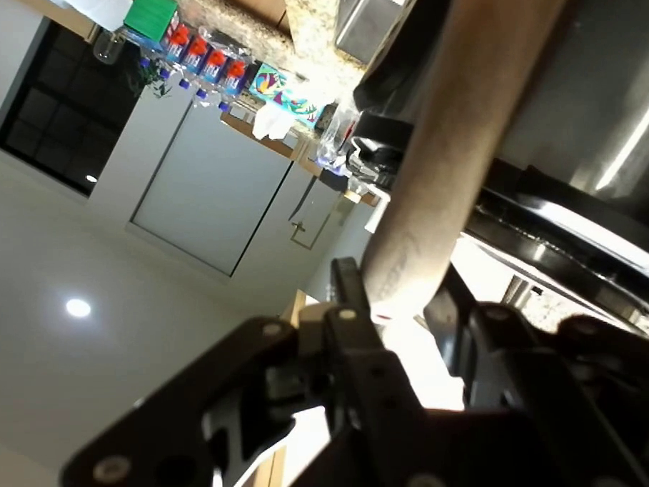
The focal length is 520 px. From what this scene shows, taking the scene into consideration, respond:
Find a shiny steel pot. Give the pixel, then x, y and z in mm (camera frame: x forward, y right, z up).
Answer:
(626,80), at (232, 130, 70)

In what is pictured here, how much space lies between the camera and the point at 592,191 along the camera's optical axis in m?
0.234

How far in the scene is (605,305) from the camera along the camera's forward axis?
0.259 meters

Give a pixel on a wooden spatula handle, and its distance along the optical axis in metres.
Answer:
(457, 136), 0.137 metres

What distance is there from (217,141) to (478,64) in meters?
5.153

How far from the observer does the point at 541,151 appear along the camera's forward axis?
23.8 cm

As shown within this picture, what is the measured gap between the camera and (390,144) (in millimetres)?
279

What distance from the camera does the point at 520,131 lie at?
24.1cm

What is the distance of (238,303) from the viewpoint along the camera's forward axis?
5.547 meters

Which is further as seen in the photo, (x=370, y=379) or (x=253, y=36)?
(x=253, y=36)

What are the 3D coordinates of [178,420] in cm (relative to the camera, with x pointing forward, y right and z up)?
(9.1, -2.6, -3.1)

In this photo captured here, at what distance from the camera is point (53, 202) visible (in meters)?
5.614

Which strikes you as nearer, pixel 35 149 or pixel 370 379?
pixel 370 379

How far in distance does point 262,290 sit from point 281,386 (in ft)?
17.663

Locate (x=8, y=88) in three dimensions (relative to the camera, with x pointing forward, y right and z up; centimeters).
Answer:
(489.6, -303.2, 148.3)

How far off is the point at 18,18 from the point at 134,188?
5.985 ft

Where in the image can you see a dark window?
[63, 107]

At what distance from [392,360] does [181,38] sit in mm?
1690

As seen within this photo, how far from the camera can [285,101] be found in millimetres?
1599

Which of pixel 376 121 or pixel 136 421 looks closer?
pixel 136 421
